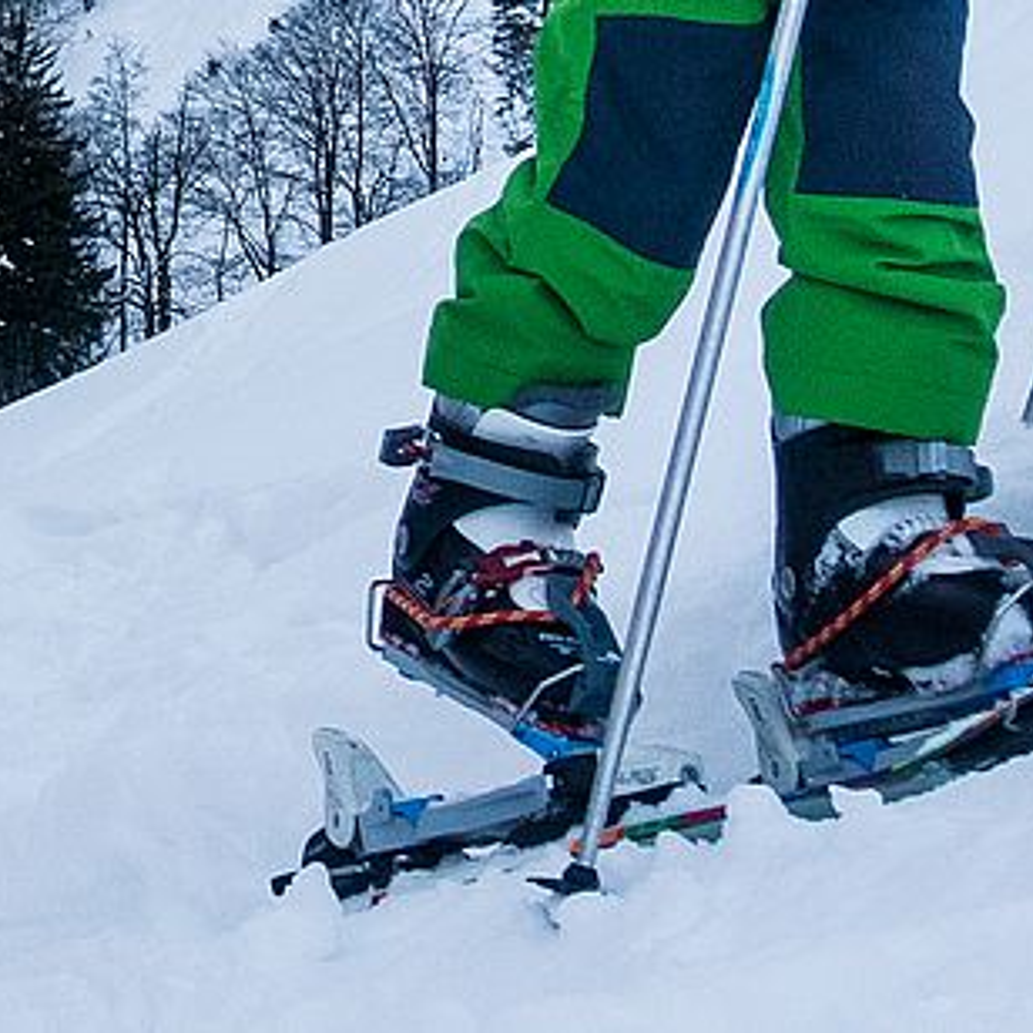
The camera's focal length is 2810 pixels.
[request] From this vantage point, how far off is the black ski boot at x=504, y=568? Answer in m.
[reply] 2.62
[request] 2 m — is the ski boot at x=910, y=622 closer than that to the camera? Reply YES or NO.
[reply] NO
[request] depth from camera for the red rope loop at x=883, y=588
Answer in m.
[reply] 2.43
